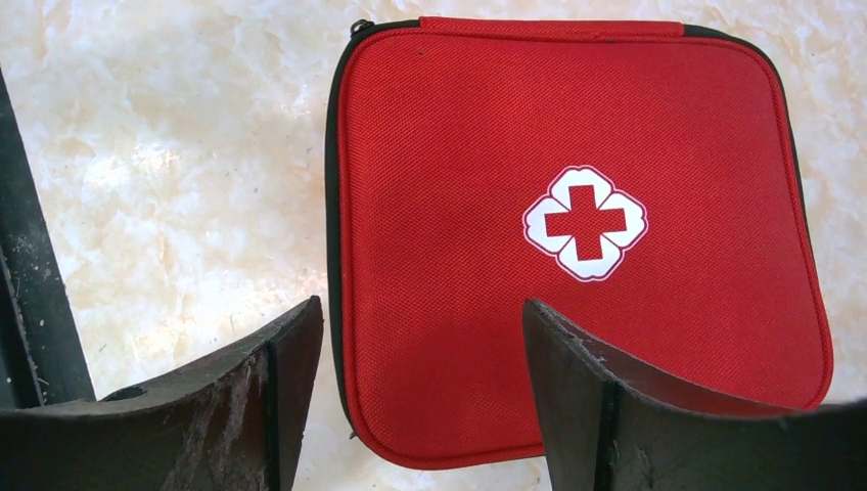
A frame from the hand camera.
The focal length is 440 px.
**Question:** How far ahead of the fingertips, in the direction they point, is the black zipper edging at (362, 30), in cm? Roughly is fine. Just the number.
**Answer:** 16

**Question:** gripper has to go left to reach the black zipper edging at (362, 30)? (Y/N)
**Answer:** Y

